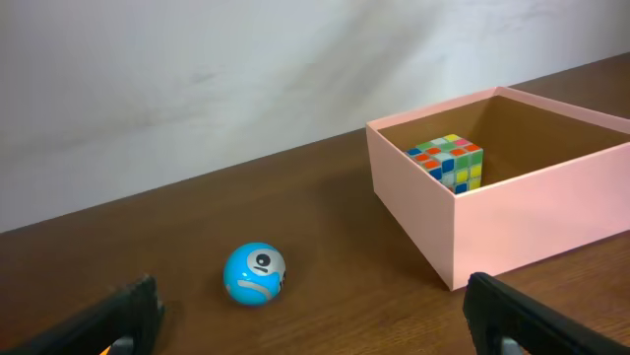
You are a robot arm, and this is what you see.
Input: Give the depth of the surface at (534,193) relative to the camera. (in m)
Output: The surface at (534,193) is at a depth of 0.243 m.
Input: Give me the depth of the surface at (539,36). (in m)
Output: Measured from the camera, the surface at (539,36) is 0.645 m away.
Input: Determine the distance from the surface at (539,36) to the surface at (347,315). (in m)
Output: The segment joining the surface at (539,36) and the surface at (347,315) has a length of 0.694 m.
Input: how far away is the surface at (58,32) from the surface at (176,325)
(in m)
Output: The surface at (176,325) and the surface at (58,32) are 0.460 m apart.
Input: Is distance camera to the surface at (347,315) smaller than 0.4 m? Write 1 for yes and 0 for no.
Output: 1
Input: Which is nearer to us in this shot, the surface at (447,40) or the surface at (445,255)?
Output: Of the surface at (447,40) and the surface at (445,255), the one in front from the camera's view is the surface at (445,255).
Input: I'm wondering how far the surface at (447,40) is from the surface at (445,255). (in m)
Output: The estimated distance from the surface at (447,40) to the surface at (445,255) is 0.487 m.
